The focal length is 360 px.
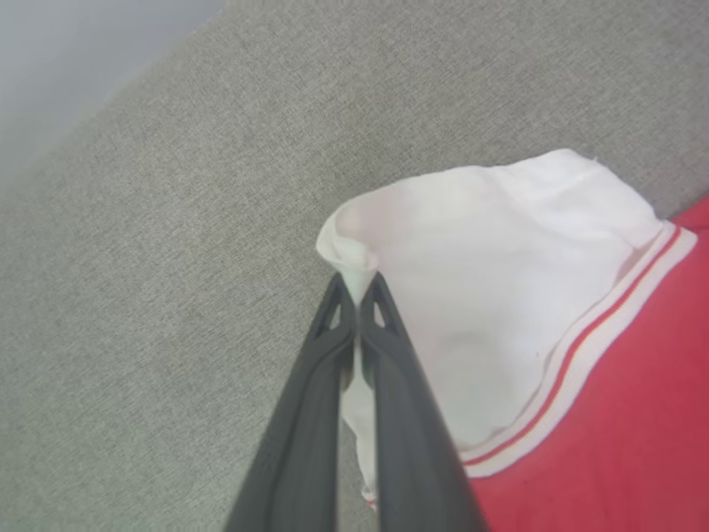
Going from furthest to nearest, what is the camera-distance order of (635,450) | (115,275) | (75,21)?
1. (75,21)
2. (115,275)
3. (635,450)

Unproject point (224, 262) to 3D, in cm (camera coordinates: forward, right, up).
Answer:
(18.1, -6.3, 0.2)

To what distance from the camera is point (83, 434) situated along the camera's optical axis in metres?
0.185

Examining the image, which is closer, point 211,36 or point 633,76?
point 633,76

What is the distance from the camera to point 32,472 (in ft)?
0.619

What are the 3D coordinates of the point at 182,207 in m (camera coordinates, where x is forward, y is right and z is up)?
(0.188, -0.088, 0.030)

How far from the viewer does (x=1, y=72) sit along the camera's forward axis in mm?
288

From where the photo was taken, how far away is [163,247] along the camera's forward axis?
0.187m

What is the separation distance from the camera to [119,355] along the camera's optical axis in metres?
0.185

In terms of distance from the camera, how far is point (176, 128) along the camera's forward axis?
0.196 meters

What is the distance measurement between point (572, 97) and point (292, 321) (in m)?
0.169

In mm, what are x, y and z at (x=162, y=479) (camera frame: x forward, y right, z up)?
(176, -91, -102)

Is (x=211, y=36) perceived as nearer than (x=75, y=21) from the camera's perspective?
Yes

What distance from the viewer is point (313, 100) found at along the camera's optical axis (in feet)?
0.595

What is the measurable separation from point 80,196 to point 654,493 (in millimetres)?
319

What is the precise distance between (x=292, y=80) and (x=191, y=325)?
134mm

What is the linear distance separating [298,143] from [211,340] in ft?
0.345

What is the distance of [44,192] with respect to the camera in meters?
0.209

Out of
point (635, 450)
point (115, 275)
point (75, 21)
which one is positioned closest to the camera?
point (635, 450)

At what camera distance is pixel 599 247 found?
5.93 inches

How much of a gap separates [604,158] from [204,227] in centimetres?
19.4

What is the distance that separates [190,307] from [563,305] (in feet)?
0.570

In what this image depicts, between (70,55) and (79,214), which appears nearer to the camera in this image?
(79,214)
